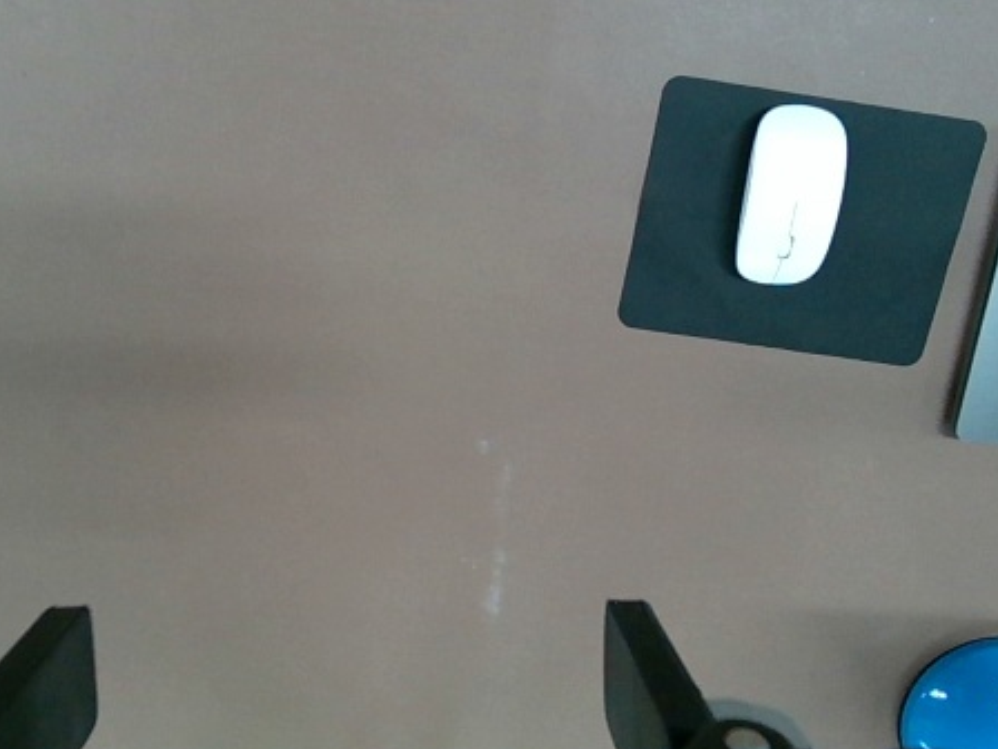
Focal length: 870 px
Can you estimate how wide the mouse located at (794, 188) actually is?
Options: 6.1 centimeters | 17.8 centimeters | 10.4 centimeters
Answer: 6.1 centimeters
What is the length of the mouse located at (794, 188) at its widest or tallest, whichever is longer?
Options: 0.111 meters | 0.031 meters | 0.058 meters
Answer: 0.111 meters
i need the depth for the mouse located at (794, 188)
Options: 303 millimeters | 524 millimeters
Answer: 524 millimeters
